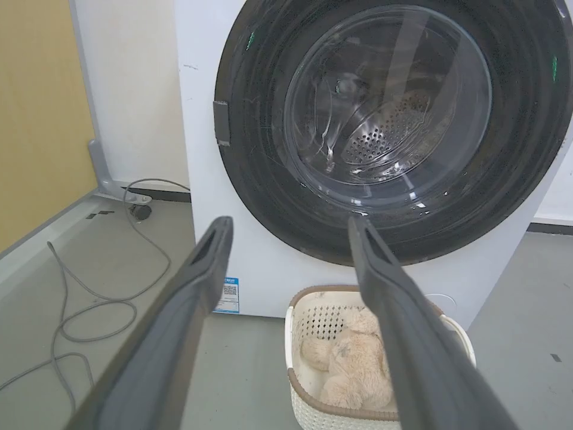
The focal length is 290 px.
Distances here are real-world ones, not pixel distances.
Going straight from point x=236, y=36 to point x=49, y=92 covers 76.4 cm.
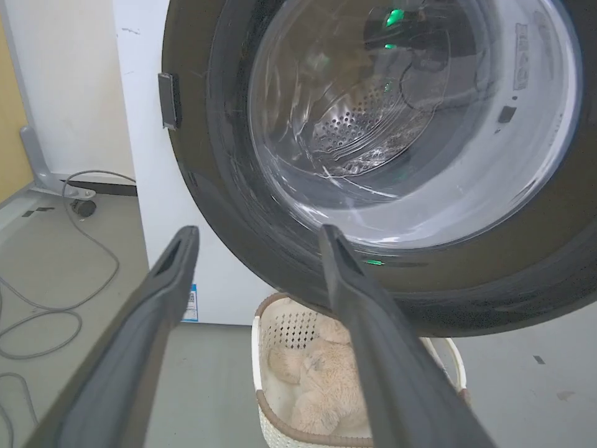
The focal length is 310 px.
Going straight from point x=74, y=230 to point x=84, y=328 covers 37.8 cm.
